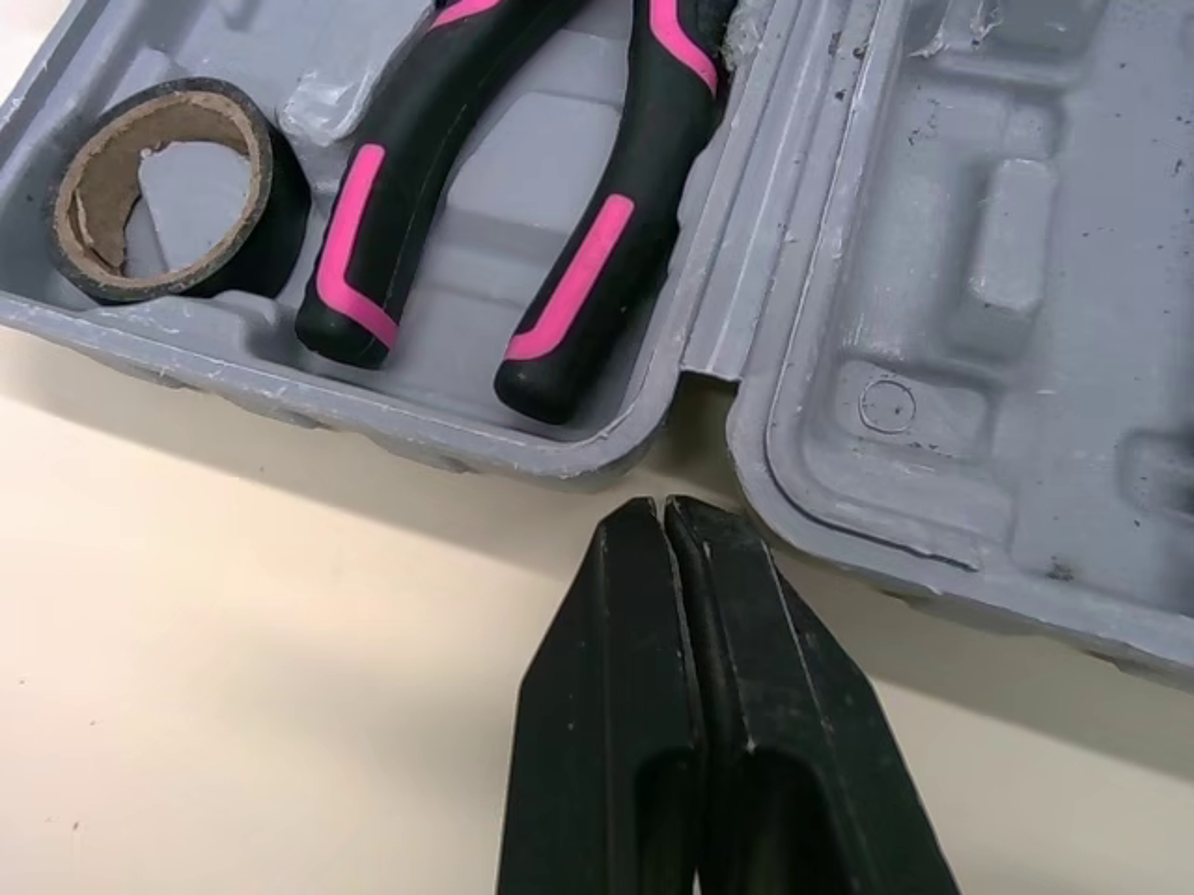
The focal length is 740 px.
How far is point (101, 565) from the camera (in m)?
0.117
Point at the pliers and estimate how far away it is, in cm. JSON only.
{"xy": [430, 103], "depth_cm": 11.6}
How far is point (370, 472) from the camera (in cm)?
11.7
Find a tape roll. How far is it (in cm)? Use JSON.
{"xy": [193, 110], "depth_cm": 12.5}
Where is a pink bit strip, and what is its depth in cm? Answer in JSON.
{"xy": [528, 345], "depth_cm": 9.6}
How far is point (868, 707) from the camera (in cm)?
6.3
